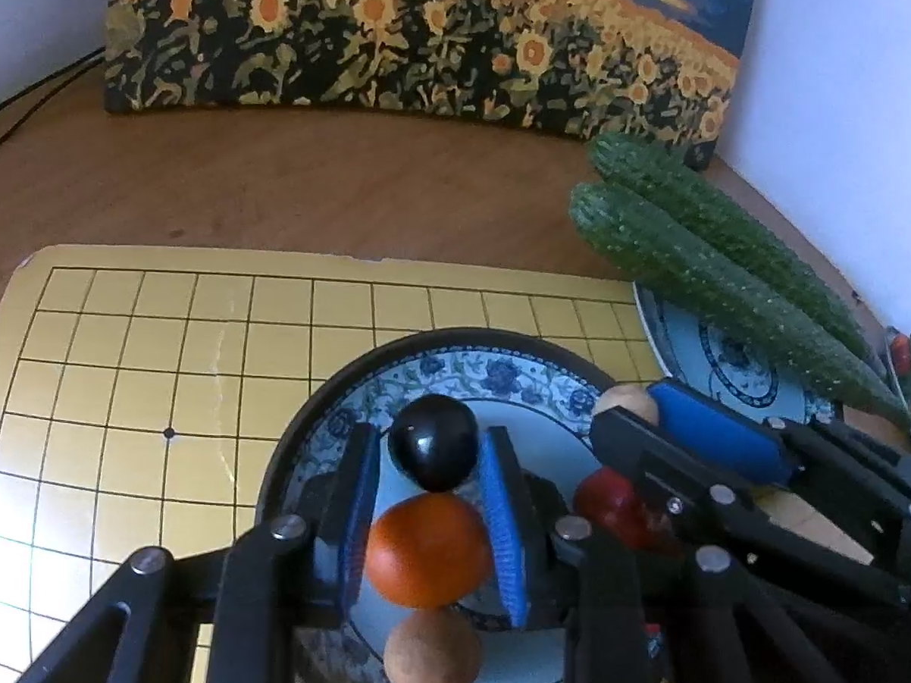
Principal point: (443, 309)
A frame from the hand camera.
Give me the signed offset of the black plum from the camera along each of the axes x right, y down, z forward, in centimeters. [0.2, 3.1, 11.2]
